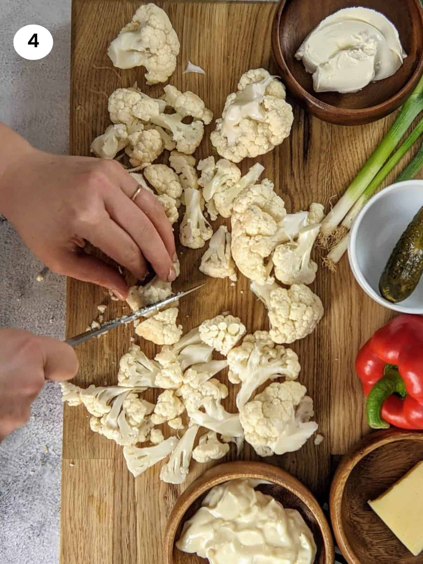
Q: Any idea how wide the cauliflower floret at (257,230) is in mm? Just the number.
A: 43
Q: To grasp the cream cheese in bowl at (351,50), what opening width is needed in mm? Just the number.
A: 79
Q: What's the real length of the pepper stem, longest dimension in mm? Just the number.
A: 51
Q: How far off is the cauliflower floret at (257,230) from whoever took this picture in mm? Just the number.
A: 678
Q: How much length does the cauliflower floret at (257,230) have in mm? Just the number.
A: 83
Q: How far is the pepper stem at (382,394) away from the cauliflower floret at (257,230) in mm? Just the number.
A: 166
